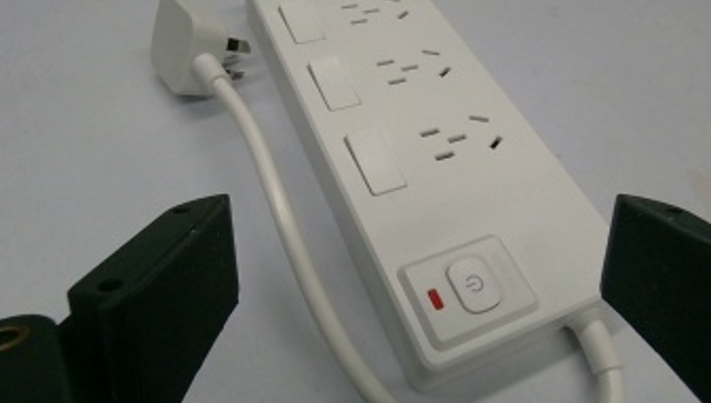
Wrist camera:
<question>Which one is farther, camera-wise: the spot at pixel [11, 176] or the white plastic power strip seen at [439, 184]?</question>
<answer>the spot at pixel [11, 176]</answer>
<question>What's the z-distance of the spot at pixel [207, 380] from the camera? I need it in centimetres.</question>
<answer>14.9 centimetres</answer>
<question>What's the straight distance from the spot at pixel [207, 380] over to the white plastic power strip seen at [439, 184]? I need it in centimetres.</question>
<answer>10.2 centimetres</answer>
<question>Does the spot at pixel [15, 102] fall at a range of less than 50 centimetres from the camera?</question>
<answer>yep</answer>
